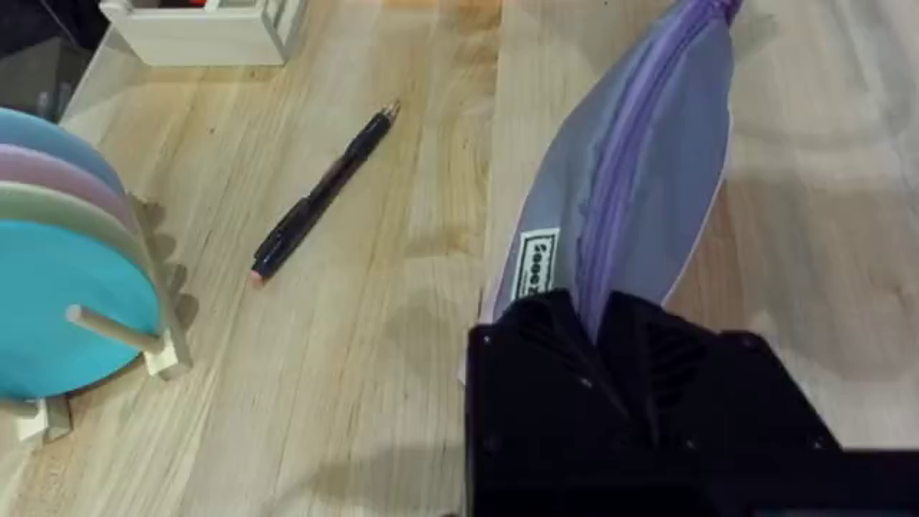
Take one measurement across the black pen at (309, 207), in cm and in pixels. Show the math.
True span ≈ 14.8 cm
Opposite edges: (253, 276), (397, 102)
Span in pixels = √((397 − 253)² + (276 − 102)²) = 226 px
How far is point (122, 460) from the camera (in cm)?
26.6
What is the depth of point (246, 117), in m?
0.36
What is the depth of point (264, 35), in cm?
35.5
